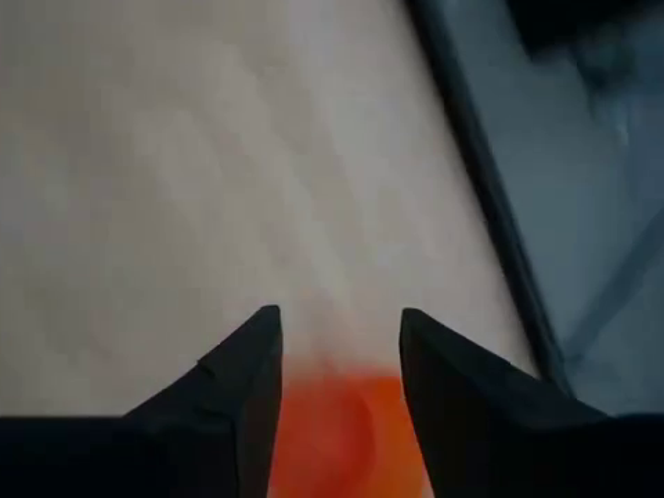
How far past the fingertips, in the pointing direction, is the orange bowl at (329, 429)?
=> 14.8cm.
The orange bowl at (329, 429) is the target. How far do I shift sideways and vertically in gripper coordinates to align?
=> Right by 1.5cm / down by 16.7cm.
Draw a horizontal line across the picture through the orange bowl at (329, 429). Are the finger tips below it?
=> No.
